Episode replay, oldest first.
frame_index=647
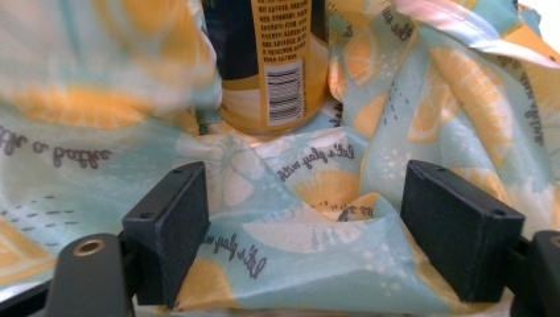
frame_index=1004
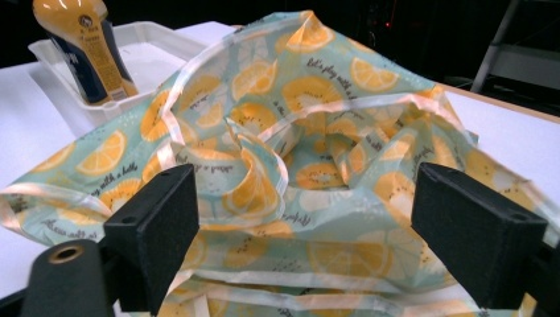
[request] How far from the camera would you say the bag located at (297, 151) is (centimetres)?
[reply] 27.6
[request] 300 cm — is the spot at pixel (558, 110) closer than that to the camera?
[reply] Yep
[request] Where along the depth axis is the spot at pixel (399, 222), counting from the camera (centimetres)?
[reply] 14.3
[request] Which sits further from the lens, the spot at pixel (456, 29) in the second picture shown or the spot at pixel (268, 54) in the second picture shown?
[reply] spot at pixel (456, 29) in the second picture shown
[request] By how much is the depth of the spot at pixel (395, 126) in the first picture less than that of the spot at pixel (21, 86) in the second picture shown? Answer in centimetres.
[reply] 32.2
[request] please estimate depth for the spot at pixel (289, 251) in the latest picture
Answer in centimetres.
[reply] 15.8
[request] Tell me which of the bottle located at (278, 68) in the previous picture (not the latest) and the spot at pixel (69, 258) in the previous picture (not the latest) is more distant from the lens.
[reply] bottle located at (278, 68) in the previous picture (not the latest)
